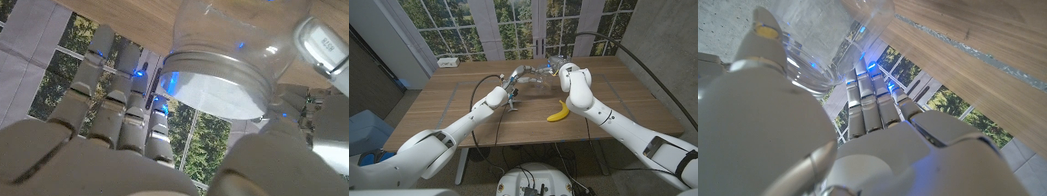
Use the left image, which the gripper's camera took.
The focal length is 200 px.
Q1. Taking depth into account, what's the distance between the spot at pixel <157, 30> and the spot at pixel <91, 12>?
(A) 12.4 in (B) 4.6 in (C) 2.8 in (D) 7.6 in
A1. D

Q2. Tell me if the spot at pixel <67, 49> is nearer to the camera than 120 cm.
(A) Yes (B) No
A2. A

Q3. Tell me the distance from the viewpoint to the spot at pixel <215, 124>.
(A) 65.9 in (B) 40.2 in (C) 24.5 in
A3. C

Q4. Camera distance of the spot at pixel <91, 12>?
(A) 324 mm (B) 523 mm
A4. B

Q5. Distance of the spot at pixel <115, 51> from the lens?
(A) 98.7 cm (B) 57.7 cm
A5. B

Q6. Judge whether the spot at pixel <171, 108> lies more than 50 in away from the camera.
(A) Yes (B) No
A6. B

